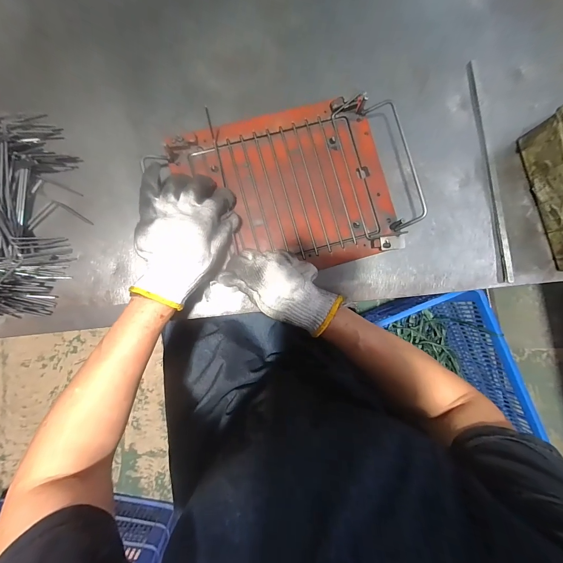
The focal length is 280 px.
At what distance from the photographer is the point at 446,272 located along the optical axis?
1.422ft

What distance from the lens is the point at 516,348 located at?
1.140 meters

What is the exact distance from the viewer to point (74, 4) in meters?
0.426

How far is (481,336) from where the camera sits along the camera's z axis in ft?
3.096

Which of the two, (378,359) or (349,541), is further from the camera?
(378,359)

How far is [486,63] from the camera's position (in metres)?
0.457

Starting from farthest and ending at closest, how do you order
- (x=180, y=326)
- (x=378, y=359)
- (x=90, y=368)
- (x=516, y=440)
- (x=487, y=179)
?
(x=180, y=326), (x=487, y=179), (x=378, y=359), (x=90, y=368), (x=516, y=440)

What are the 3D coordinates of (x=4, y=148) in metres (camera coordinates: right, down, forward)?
(-0.369, -0.177, 0.374)

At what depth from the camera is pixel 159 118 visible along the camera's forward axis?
0.421 meters

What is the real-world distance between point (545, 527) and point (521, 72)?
24.51 inches

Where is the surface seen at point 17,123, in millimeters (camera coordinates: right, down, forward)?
(-361, -215, 383)

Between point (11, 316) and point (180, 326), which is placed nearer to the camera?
point (11, 316)

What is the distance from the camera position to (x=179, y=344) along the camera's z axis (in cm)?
54.0

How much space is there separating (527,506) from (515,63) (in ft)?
2.055

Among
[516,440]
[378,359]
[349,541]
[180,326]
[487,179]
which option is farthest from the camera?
[180,326]

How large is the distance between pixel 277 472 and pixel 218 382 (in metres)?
0.249

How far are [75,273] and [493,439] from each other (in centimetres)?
52.9

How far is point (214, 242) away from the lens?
0.349 m

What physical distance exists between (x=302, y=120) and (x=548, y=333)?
134.4cm

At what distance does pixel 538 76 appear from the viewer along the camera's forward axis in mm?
463

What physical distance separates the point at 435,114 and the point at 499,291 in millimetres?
1117

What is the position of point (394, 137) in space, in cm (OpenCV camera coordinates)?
(17.6, -22.3, 43.5)

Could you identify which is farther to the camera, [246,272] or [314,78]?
[314,78]
